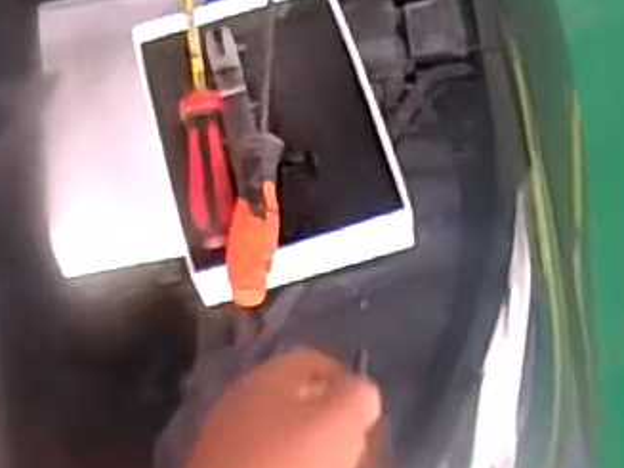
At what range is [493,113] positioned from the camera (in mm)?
767

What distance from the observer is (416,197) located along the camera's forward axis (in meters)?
0.74

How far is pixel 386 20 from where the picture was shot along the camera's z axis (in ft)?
2.61

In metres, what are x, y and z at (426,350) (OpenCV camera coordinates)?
(0.071, 0.073, 0.711)

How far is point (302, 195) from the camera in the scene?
2.331 feet

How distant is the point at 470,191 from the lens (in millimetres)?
742

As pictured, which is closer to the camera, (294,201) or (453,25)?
(294,201)

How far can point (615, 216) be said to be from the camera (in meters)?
1.58

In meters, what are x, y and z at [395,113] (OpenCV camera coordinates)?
(0.057, -0.083, 0.771)

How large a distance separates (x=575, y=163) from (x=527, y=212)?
158 millimetres

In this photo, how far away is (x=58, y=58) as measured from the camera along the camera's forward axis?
808 millimetres

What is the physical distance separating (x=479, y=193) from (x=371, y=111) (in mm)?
92

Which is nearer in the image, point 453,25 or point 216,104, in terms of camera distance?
point 216,104

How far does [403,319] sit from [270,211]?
0.397 ft

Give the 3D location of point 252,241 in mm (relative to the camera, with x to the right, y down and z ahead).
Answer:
(-34, 4, 647)

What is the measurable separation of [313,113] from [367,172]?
0.06m

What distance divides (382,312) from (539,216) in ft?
0.50

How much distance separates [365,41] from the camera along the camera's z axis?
79.2 centimetres

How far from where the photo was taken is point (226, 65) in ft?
2.51

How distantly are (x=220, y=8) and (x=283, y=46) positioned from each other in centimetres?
4.9
